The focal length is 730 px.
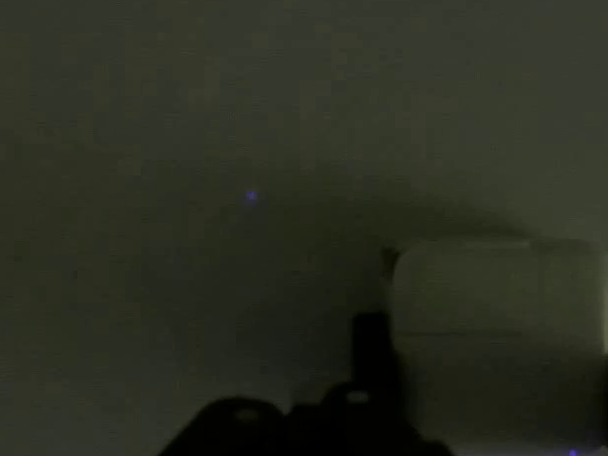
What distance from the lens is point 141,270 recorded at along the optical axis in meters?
0.178

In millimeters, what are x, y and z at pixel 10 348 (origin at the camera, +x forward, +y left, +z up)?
(178, 70, -29)

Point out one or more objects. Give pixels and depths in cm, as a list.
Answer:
- white plug [503,306]: 14.3 cm

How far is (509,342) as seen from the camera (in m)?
0.142

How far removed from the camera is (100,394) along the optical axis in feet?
0.585

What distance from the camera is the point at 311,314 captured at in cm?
17.7

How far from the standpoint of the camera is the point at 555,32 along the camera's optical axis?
0.175 meters

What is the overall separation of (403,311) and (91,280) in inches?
3.04

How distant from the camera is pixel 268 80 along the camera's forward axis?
0.177 m

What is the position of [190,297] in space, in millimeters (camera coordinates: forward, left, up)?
(177, 27, -17)

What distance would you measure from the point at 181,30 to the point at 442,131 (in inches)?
2.60

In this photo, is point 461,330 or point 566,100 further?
point 566,100

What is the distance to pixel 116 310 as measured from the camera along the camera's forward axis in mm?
178

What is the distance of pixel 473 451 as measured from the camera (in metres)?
0.147

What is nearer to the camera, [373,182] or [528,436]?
[528,436]

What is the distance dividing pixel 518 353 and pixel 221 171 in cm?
8.1

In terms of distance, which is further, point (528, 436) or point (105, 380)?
point (105, 380)

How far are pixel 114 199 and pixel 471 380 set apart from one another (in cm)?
9.3
